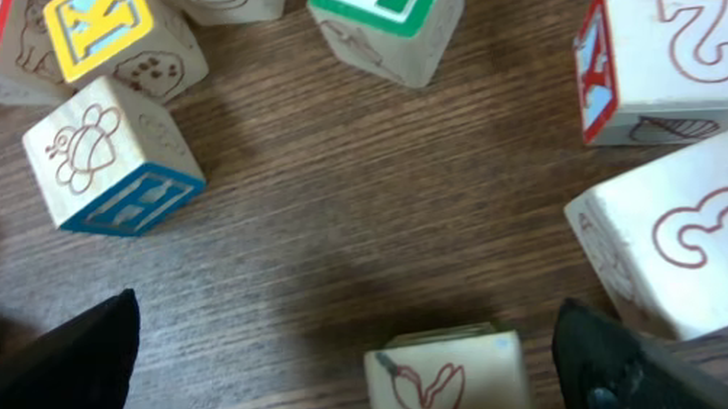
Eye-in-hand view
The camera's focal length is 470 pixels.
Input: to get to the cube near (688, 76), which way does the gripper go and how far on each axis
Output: Right 2.7 inches, up 1.8 inches and forward 0.8 inches.
